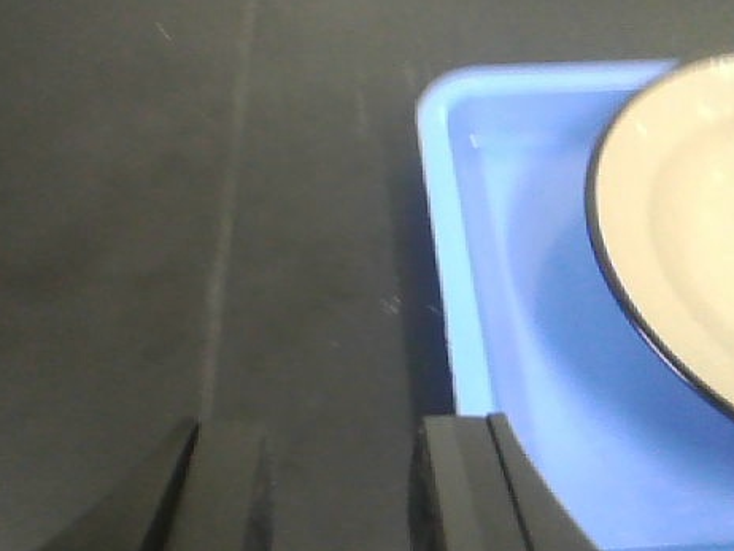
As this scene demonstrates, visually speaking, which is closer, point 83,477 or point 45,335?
point 83,477

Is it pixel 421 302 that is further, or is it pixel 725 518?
pixel 421 302

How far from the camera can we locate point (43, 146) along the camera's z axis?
41.8 cm

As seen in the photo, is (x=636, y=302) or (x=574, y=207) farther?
(x=574, y=207)

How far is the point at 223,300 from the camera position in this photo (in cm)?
37.0

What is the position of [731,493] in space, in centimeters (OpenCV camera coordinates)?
(15.0, 9.0, 33.0)

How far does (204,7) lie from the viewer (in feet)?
1.60

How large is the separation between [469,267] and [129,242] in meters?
0.17

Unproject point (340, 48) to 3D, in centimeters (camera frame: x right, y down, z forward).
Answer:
(-1.6, -13.6, 47.1)

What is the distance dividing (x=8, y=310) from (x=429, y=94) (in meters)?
0.23

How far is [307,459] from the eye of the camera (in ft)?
1.08

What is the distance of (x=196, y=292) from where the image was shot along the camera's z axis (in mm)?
371

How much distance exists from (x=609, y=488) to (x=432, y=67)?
258 millimetres

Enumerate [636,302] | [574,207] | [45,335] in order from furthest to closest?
[574,207], [45,335], [636,302]

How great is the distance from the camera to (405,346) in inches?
14.17

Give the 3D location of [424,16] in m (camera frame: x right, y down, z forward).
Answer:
(0.036, -0.161, 0.490)

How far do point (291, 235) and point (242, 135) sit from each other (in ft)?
0.24

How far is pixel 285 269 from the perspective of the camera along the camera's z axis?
1.250 ft

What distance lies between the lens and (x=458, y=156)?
418 mm

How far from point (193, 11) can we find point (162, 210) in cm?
15.8

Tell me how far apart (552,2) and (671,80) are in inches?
5.48

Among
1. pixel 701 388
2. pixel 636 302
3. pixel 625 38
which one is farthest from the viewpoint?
pixel 625 38

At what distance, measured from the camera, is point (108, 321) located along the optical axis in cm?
36.1
